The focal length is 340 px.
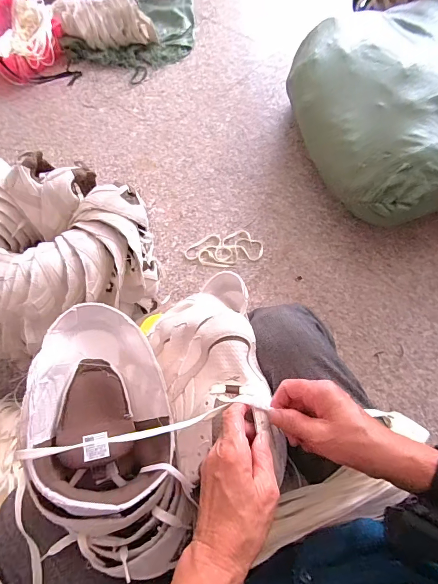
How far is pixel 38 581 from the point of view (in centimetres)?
35.7

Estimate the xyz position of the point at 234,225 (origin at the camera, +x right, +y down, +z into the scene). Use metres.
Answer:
(0.048, -0.201, 1.036)

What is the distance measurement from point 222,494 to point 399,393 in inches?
26.89

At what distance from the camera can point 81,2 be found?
1.327 metres

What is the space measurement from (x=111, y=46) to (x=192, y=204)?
82.9 cm

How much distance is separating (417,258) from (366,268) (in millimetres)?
145

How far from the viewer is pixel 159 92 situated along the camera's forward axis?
129.6 cm

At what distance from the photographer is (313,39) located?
1.011 meters

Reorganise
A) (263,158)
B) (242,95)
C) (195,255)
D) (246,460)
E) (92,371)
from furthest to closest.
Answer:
(242,95) > (263,158) > (195,255) > (92,371) > (246,460)

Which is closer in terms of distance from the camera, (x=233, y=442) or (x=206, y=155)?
(x=233, y=442)

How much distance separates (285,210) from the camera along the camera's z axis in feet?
3.452

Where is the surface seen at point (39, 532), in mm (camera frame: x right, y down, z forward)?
(-198, 265, 377)

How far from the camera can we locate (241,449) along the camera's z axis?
304 millimetres

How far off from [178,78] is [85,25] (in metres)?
0.408

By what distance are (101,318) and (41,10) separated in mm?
1588

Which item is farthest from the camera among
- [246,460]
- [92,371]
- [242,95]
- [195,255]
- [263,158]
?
[242,95]

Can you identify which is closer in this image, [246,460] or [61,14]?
[246,460]

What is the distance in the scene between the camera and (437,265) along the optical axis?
94.4 cm

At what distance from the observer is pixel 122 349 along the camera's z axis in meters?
0.406

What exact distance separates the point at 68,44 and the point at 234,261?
45.46 inches

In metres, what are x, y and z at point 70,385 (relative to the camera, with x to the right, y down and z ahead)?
(-0.164, 0.104, 0.379)

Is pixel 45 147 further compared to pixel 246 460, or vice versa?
pixel 45 147

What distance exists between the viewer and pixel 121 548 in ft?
1.164
